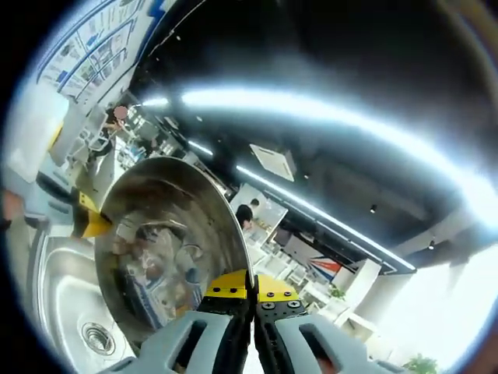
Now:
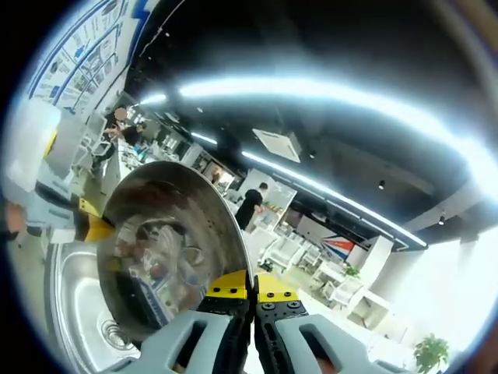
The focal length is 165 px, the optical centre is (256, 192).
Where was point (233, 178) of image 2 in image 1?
[225, 191]
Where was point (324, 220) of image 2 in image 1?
[312, 240]
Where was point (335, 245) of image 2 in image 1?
[322, 266]
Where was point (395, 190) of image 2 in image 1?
[386, 214]
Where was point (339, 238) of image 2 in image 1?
[326, 260]
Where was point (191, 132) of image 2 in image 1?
[188, 141]
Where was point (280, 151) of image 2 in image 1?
[274, 168]
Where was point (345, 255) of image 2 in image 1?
[331, 277]
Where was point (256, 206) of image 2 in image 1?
[246, 222]
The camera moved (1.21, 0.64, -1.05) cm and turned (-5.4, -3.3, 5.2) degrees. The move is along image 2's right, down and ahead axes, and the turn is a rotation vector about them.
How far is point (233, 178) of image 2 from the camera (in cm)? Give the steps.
Same point in image 1: (225, 191)
Lens distortion: small
With the camera's turn undone = (225, 191) rotated by (5.4, 3.3, -5.2) degrees = (234, 178)
Disparity in x = 234 - 233 = 1 px, too small to triangulate
Estimated depth: about 507.7 cm
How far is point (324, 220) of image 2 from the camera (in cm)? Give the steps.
Same point in image 1: (312, 240)
Lens distortion: small
With the camera's turn undone = (312, 240) rotated by (5.4, 3.3, -5.2) degrees = (325, 219)
Disparity in x = 325 - 324 = 1 px, too small to triangulate
Estimated depth: about 520.2 cm
